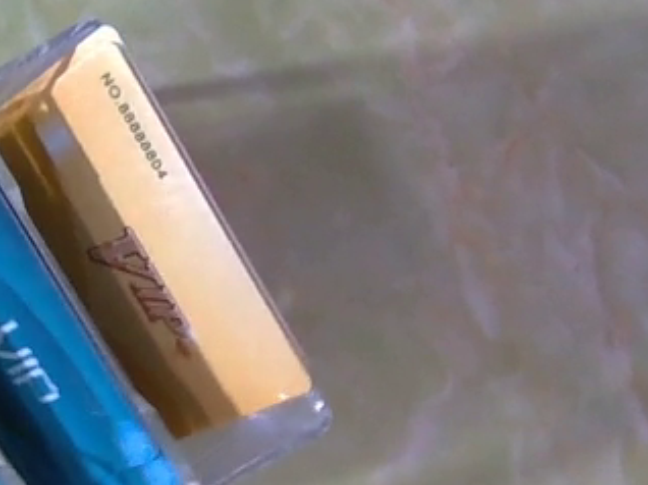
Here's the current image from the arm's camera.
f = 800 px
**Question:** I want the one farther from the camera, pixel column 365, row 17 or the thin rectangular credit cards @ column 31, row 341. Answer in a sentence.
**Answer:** Looking at pixel column 365, row 17 and the thin rectangular credit cards @ column 31, row 341, the one further back is pixel column 365, row 17.

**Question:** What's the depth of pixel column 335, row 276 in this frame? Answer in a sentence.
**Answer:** Pixel column 335, row 276 is at a depth of 24 cm.

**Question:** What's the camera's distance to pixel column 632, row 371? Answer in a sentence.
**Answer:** From where the picture was taken, pixel column 632, row 371 is about 26 cm away.

